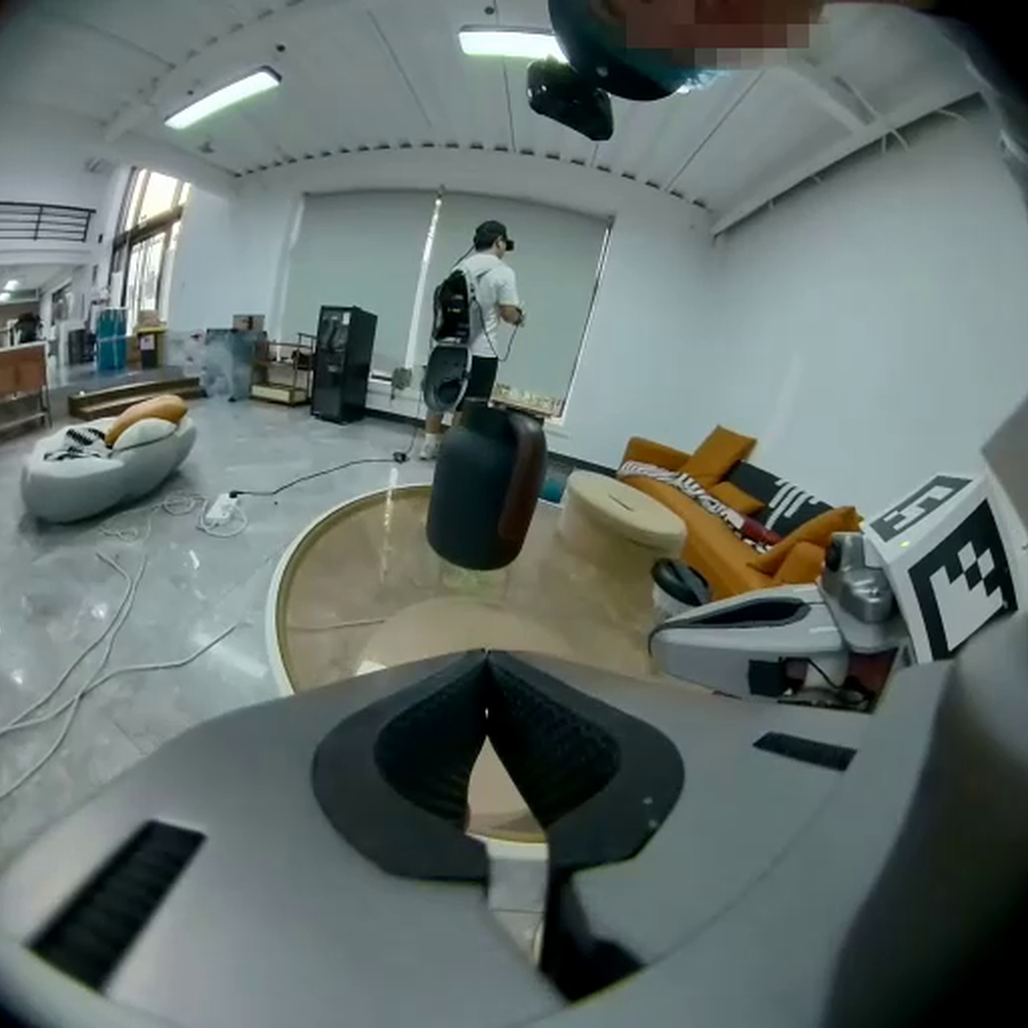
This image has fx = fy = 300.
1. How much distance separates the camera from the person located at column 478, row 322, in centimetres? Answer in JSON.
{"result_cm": 171.9}
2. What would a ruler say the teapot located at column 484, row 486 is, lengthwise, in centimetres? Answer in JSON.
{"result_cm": 18.5}
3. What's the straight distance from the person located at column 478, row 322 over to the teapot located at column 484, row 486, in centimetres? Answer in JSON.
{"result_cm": 180.5}
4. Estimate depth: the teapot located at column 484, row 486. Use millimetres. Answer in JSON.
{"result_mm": 314}
